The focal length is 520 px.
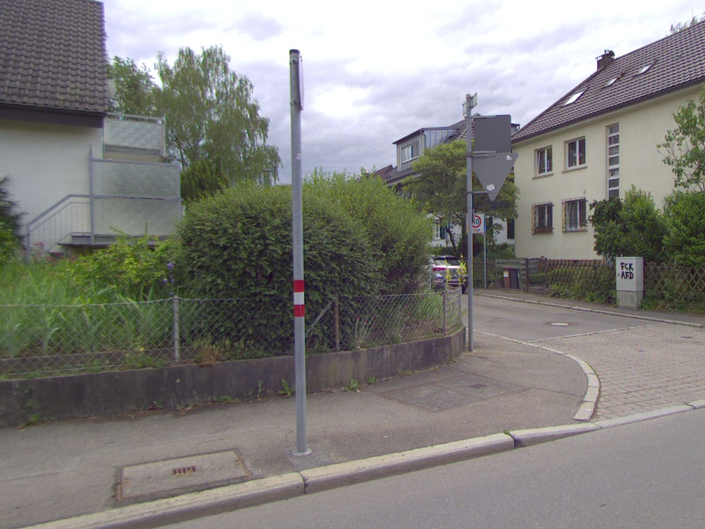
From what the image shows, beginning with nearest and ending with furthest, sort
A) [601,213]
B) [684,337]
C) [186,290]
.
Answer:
[186,290]
[684,337]
[601,213]

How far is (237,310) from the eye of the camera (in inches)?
226

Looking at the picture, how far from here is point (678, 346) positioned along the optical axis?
29.3ft

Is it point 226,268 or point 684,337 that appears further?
point 684,337

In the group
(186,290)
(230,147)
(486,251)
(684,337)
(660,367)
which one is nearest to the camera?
(186,290)

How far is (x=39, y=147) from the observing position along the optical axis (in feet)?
45.4

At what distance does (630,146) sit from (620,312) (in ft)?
30.3

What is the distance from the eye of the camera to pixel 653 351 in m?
8.38

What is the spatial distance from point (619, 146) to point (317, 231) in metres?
18.6

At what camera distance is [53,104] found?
530 inches

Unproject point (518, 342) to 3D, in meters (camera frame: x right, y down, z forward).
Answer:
(3.06, 1.38, 9.36)

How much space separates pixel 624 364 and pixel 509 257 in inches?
598

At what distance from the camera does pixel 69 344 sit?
17.5 feet

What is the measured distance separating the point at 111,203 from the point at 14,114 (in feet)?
9.62

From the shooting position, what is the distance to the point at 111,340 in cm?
543

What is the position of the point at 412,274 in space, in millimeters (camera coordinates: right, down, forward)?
(886, 138, 7511)

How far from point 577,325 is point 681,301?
4530mm

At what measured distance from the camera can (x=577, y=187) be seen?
22.5 meters

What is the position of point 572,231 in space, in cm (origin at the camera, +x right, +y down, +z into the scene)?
(1003, -144, 2280)

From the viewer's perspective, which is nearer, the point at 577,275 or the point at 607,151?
the point at 577,275

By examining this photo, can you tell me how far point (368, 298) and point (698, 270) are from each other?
11276 mm

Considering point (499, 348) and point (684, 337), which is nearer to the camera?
point (499, 348)

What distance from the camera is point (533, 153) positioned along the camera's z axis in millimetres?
25546
